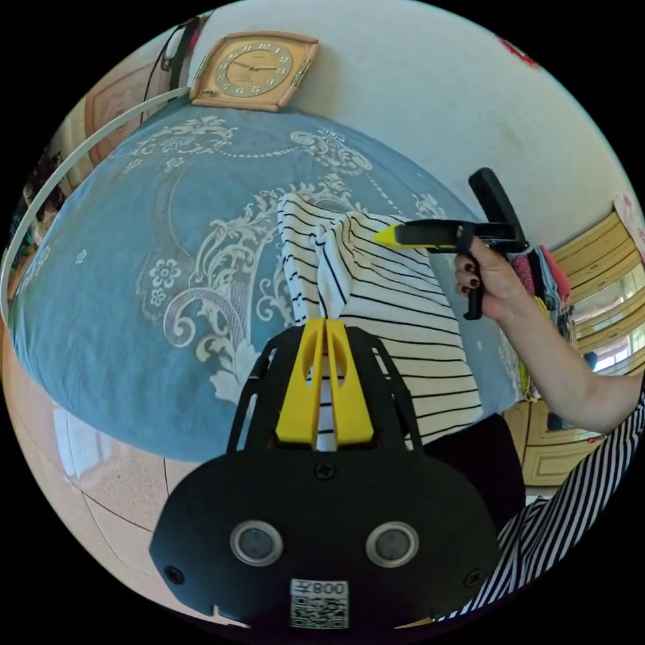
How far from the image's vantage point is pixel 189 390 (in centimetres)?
14.4

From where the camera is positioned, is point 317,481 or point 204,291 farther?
point 204,291

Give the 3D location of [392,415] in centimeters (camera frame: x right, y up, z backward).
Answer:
(2.7, -3.5, -6.7)

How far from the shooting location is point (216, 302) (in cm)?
17.8

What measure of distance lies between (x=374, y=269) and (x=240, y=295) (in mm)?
181

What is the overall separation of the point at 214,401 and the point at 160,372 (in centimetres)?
6.2

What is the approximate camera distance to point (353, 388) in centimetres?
7.8

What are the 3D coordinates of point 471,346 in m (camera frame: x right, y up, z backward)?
(0.317, -0.041, -0.332)

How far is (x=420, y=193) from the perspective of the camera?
1.566ft

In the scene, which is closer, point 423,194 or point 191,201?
point 191,201

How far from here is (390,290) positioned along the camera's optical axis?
9.79 inches

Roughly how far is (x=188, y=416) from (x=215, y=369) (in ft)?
0.176

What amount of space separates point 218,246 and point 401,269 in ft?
0.877

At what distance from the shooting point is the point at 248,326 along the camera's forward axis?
0.184 m

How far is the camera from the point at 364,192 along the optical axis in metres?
0.346

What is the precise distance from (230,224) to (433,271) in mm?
376

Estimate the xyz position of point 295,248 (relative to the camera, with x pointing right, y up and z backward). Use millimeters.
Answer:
(-34, 92, -206)

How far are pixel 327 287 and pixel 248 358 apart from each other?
113 millimetres

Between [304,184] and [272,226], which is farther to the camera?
[304,184]

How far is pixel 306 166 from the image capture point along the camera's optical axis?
11.84 inches

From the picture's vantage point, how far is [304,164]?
0.987 ft

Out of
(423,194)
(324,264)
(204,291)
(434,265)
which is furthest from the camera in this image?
(423,194)

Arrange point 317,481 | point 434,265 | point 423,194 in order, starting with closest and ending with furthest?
point 317,481 < point 434,265 < point 423,194
